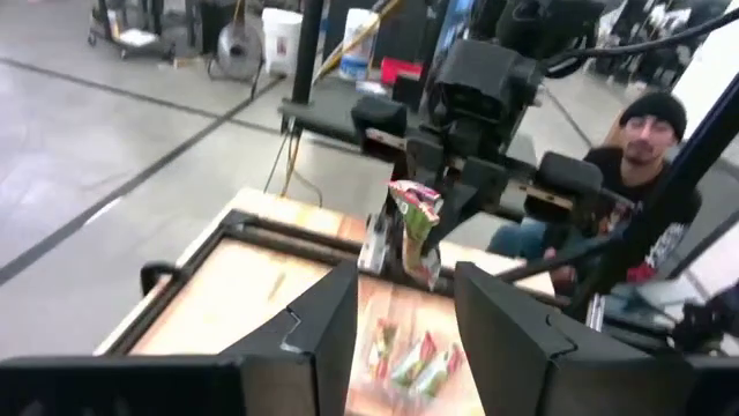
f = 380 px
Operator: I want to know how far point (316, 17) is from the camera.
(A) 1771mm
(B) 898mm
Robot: B
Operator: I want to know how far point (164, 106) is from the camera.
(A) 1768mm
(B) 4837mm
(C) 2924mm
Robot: C
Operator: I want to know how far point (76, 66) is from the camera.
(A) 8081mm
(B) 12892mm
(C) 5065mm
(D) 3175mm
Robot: D
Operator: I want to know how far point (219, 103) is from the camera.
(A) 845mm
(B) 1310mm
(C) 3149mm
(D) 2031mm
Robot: C
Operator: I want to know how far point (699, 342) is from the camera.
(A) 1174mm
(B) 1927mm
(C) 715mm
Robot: C
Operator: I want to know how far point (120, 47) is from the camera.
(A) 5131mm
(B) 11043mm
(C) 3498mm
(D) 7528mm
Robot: C
